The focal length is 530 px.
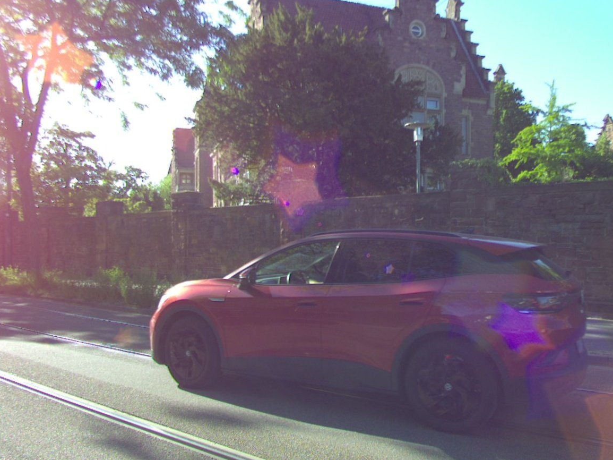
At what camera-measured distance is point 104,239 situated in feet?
64.6

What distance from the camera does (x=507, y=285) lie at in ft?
13.1

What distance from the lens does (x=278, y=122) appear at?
21.1 meters

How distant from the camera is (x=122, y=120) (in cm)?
2026

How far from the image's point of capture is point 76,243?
69.8 ft

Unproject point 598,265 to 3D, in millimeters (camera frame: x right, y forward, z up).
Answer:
(2162, 3788, -255)

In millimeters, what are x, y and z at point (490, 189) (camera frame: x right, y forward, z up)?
(3557, 10020, 757)

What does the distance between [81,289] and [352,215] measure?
7121mm

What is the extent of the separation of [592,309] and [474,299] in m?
0.81

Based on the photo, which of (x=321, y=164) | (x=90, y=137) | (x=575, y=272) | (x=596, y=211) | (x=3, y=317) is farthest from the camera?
(x=90, y=137)

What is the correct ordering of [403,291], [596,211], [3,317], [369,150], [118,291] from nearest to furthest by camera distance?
[403,291]
[596,211]
[3,317]
[118,291]
[369,150]

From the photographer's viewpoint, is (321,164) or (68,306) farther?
(321,164)

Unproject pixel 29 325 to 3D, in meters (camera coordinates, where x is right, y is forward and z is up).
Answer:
(-5.21, 10.33, -1.76)

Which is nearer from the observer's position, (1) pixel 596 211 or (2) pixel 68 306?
(1) pixel 596 211

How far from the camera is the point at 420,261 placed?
4245 mm

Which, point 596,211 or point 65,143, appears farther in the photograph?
point 65,143

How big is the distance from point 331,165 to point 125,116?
319 inches

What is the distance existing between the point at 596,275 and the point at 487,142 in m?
35.9

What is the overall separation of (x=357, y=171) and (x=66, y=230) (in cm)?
1199

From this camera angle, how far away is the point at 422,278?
4.35 m

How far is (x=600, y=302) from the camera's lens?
3557mm

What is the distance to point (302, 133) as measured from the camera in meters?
18.2

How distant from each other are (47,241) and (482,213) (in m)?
19.1
